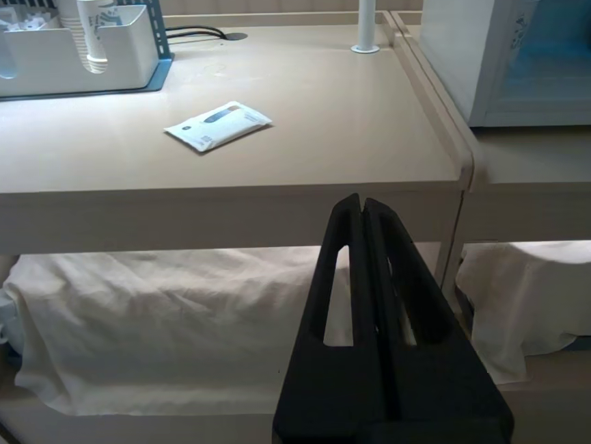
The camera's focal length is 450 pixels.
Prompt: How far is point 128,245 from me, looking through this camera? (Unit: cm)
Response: 59 cm

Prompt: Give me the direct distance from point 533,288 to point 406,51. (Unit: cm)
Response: 50 cm

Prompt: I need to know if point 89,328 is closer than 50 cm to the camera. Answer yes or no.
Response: no

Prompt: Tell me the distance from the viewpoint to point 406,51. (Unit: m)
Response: 0.82 m

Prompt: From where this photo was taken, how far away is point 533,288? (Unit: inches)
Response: 31 in

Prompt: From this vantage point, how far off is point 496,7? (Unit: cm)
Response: 50 cm

